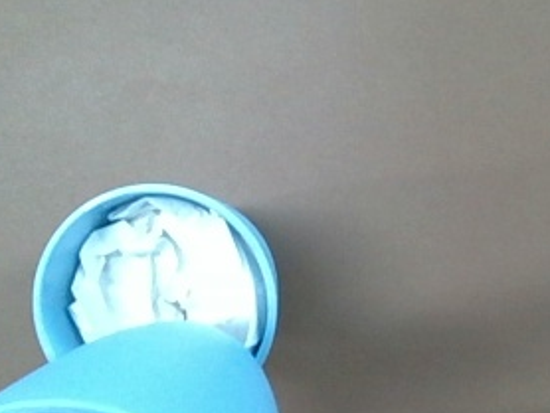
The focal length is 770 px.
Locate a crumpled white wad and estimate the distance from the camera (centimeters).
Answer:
[153, 271], 28.4 centimeters

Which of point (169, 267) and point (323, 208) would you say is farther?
point (323, 208)

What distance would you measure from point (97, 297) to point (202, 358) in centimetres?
10.0

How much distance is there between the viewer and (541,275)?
34.2cm

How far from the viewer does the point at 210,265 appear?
280mm

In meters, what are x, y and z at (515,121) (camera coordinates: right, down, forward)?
(0.108, -0.038, 0.342)

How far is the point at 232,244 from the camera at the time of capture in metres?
0.273

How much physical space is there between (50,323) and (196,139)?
0.121 metres

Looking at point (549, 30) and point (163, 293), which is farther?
point (549, 30)

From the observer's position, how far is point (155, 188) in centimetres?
25.3

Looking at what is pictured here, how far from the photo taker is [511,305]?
1.126ft

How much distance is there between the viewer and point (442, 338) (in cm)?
34.6

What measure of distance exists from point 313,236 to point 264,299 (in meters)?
0.082

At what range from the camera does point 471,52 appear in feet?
1.124

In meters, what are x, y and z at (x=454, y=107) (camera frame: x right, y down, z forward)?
(0.080, -0.044, 0.344)

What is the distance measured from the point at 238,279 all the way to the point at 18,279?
0.134 meters

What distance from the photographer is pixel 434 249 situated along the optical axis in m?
0.345
